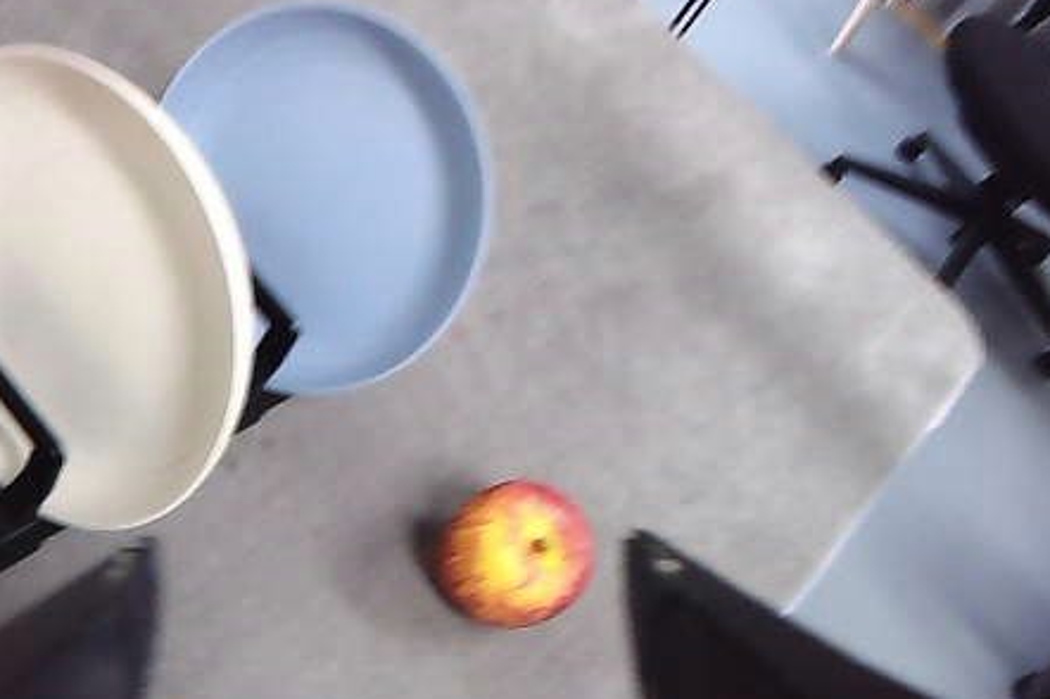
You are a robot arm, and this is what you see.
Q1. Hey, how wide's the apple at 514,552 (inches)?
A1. 3 in

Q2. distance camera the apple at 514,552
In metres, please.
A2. 0.52 m

